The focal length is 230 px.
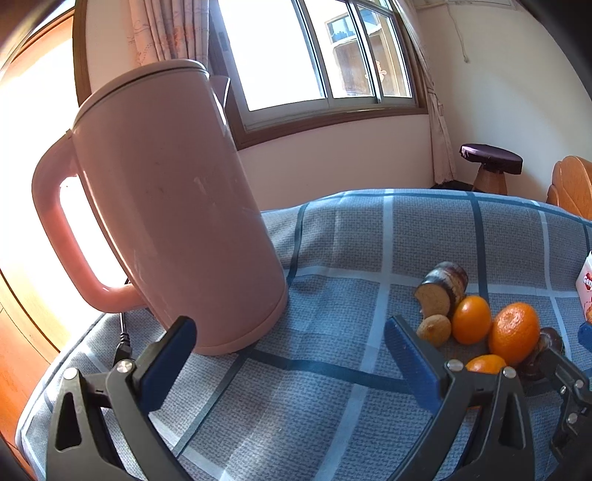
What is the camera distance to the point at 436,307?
147mm

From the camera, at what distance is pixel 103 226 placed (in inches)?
5.04

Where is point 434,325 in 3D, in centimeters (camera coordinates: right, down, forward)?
(10.4, 5.1, 13.2)

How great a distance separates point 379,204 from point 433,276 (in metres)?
0.10

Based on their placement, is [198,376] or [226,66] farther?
[226,66]

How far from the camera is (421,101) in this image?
1435 mm

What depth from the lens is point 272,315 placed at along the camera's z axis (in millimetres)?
197

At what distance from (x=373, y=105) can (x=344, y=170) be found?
59.2 centimetres

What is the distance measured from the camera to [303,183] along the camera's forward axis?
108.1 centimetres

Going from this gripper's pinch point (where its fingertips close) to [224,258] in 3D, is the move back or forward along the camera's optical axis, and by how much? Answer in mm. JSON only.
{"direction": "forward", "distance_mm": 29}

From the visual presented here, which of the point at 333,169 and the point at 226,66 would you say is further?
the point at 333,169

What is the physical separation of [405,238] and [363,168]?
123.8 centimetres

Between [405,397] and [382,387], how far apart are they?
1.8cm

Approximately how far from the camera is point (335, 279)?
222 millimetres

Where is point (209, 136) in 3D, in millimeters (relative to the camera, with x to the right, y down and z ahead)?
(-54, -80, 134)

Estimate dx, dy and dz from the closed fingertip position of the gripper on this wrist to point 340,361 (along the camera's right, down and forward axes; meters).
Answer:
(0.037, 0.043, 0.016)

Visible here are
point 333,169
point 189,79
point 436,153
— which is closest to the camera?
point 189,79

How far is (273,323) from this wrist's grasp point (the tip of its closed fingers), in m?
0.07

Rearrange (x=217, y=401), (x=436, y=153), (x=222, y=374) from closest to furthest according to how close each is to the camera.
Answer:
(x=217, y=401) → (x=222, y=374) → (x=436, y=153)

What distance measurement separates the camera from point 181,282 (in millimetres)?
148

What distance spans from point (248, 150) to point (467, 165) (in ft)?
7.10

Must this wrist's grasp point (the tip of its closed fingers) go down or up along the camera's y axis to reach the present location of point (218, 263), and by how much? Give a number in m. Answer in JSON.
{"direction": "up", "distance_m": 0.027}

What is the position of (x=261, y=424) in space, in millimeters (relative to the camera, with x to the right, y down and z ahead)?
(-19, 115, 120)

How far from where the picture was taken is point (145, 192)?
11.6cm

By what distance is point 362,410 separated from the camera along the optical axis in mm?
114

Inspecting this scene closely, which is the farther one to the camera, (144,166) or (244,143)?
(244,143)

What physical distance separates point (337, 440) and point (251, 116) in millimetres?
1072
